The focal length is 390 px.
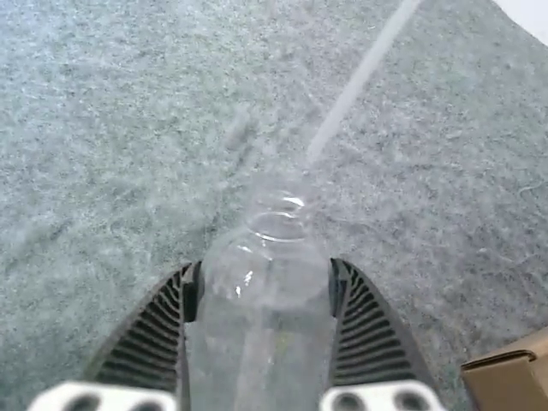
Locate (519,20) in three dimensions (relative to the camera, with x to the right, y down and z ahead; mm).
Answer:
(213, -166, 346)

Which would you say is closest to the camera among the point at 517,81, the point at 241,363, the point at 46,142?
the point at 241,363

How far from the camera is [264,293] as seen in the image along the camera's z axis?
14.8cm

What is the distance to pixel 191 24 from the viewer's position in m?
0.29

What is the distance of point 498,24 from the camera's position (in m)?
0.34

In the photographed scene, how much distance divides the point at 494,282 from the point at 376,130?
11.9 centimetres

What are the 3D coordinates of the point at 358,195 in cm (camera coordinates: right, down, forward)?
(4.7, -0.7, 23.5)

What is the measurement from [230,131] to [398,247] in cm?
12.4

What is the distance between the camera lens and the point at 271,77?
27.5 cm

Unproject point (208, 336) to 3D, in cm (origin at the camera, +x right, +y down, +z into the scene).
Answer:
(-2.7, 4.9, 14.5)

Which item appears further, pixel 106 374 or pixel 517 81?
pixel 517 81

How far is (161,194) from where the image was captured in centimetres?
21.6

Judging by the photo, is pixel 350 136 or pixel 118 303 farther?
pixel 350 136

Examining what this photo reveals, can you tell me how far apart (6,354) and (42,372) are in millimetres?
19

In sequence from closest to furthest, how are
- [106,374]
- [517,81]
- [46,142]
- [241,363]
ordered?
[106,374]
[241,363]
[46,142]
[517,81]

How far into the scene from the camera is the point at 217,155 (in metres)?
0.23

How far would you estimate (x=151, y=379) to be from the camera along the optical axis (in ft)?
0.27

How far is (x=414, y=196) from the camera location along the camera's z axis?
241 millimetres

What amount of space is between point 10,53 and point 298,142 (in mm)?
198

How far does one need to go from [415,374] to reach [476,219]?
0.18m

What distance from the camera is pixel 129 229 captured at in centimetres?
20.5

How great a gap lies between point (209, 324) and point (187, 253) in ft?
0.21
